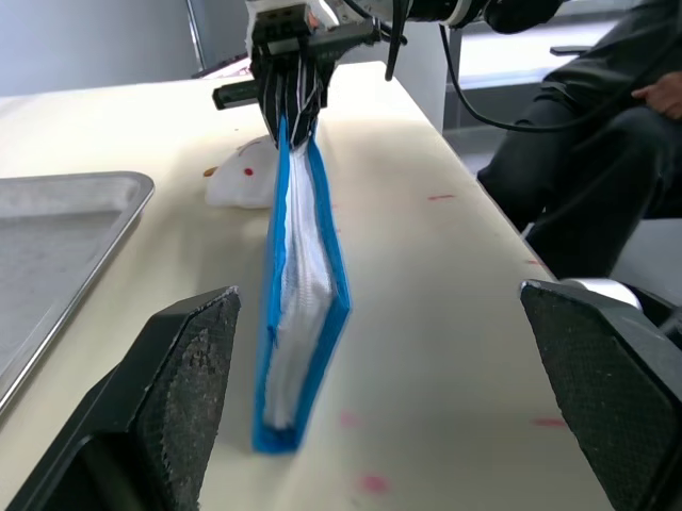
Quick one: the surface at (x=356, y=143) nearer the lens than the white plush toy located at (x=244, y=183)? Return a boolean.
false

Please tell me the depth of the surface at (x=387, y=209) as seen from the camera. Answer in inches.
Maybe 12.7 in.

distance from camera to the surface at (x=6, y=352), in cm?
Close to 23.2 cm.

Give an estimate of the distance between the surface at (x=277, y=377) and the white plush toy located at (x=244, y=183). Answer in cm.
I get 20.7 cm.

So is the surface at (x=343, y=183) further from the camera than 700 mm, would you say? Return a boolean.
false

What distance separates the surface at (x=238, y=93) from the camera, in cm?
Somewhere near 28.2 cm.

